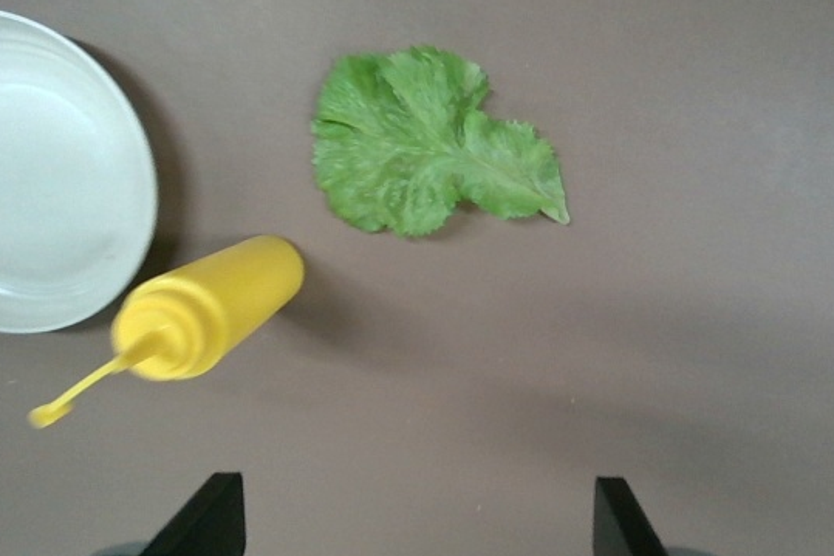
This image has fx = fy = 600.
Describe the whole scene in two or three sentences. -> A leaf of green lettuce, a yellow squeeze bottle and part of a white plate are on a plain brownish-grey surface. The plate is cut off by the left edge, and the bottle is next to it. Two dark gripper fingers show at the bottom of the view.
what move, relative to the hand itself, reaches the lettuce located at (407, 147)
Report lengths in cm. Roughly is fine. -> left by 2 / up by 11 / forward by 22
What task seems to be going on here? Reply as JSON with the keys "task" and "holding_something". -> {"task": "handling food items on a surface, perhaps to prepare a meal", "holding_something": false}
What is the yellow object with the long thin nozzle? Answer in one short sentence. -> It is a plastic squeeze bottle, like those used for mustard.
